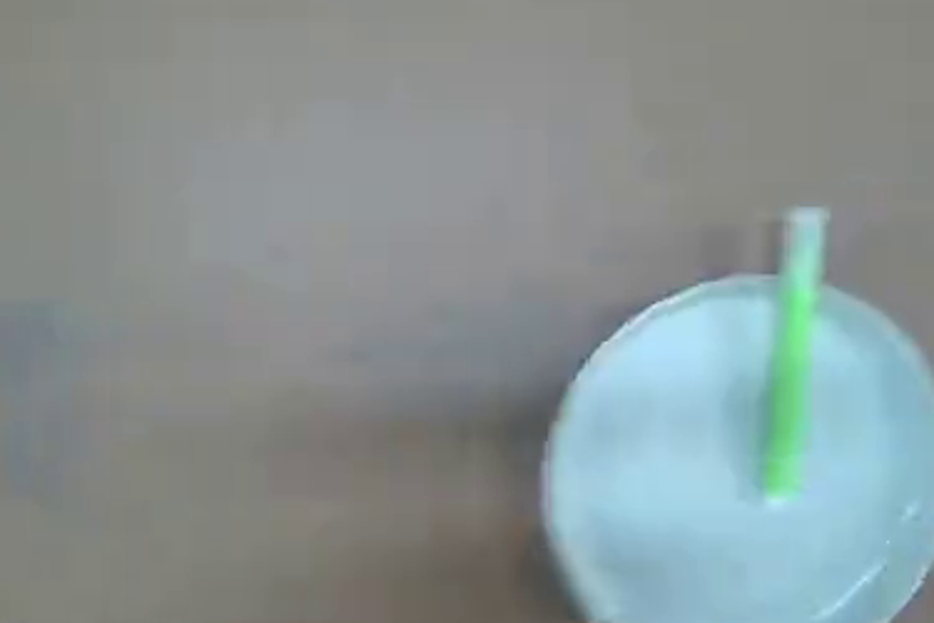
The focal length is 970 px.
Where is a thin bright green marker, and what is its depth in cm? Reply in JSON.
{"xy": [790, 355], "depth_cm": 42.7}
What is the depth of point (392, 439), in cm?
44.2
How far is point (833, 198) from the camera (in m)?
0.436
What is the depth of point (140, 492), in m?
0.441
